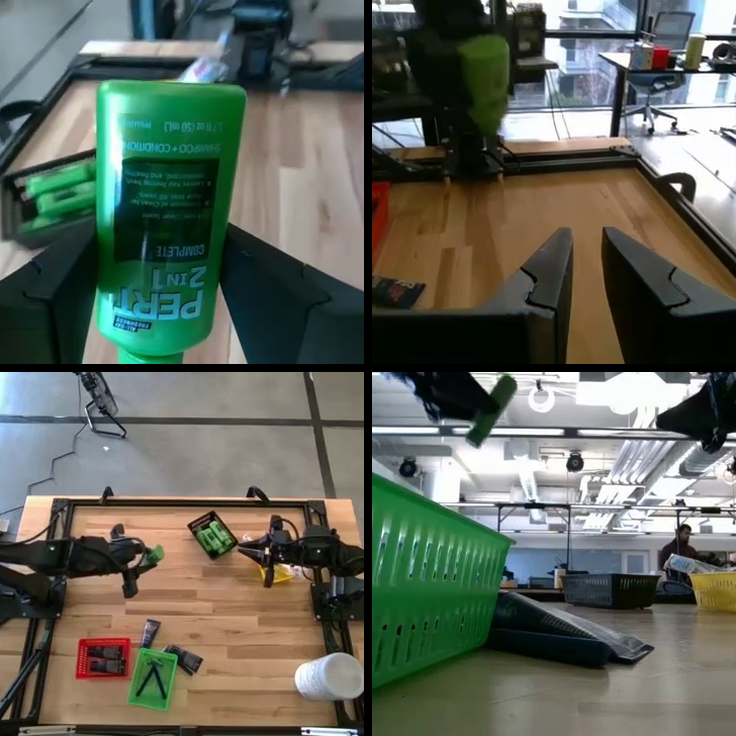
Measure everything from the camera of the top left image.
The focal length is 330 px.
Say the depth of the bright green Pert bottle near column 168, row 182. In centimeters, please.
7.9 cm
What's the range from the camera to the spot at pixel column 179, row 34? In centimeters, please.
240.9 cm
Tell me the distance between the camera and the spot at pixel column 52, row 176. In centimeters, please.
40.6 cm
